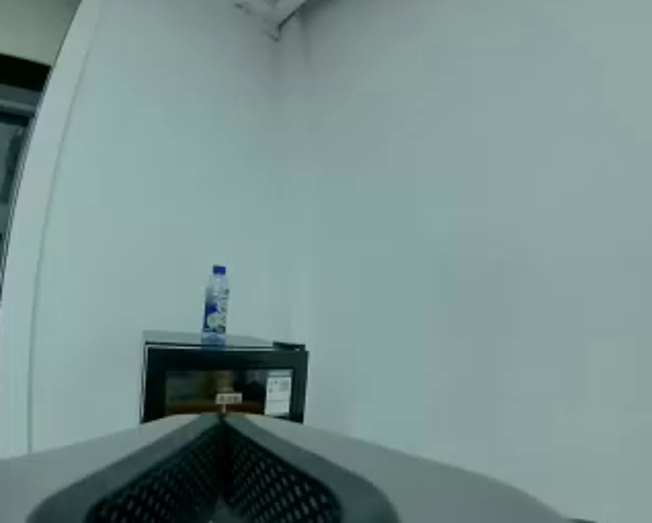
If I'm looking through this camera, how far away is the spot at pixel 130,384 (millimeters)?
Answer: Roughly 808 millimeters.
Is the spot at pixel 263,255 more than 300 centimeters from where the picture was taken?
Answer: No.
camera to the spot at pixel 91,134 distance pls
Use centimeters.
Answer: Roughly 78.5 centimeters.
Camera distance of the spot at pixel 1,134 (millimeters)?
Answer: Roughly 710 millimeters.
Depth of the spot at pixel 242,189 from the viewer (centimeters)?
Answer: Roughly 122.5 centimeters.
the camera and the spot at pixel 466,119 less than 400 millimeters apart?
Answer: No.
